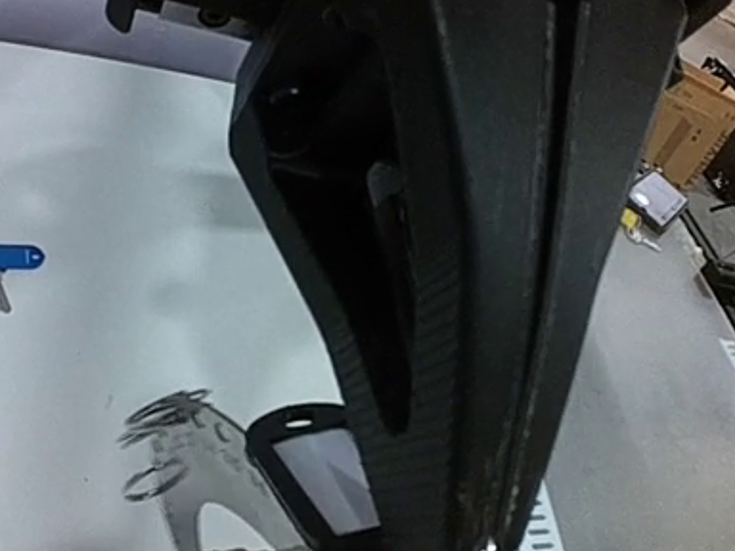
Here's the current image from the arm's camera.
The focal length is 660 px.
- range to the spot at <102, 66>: 0.605 m.
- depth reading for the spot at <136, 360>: 0.399 m.
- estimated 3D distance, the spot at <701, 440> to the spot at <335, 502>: 0.567 m.
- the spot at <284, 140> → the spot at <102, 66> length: 0.594 m.
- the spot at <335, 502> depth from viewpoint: 0.103 m.
